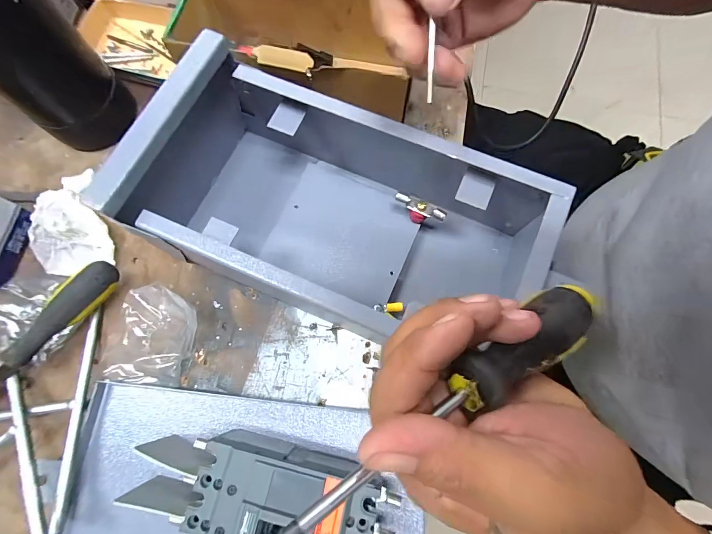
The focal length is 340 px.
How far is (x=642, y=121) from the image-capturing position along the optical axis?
3.766ft

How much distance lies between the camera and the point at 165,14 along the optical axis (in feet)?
1.316

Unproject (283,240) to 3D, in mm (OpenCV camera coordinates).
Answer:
(-70, -26, 331)

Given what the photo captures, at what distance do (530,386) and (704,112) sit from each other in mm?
1464

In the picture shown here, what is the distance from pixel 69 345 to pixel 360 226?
293 mm

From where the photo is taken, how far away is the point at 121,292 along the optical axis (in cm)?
33.8

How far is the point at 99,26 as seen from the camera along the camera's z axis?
16.62 inches

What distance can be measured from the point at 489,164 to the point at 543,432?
7.22 inches

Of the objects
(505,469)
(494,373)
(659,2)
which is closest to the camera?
(505,469)

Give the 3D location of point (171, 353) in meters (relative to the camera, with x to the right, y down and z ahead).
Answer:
(-0.169, 0.079, 0.316)

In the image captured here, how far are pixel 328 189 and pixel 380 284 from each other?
0.108m

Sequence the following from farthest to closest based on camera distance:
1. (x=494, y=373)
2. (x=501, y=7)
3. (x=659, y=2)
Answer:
(x=659, y=2)
(x=501, y=7)
(x=494, y=373)

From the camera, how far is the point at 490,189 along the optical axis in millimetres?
267

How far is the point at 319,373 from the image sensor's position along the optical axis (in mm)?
311

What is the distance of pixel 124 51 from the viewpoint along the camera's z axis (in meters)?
0.407

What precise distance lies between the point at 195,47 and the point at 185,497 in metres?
0.339

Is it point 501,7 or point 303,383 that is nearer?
point 501,7

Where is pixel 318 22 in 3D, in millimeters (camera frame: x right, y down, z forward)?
(-40, -257, 362)

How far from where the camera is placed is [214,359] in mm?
317

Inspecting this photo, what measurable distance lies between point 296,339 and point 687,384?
28.5 cm

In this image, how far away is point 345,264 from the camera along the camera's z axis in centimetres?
31.9

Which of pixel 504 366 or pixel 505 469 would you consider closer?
pixel 505 469

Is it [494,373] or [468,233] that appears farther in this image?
[468,233]
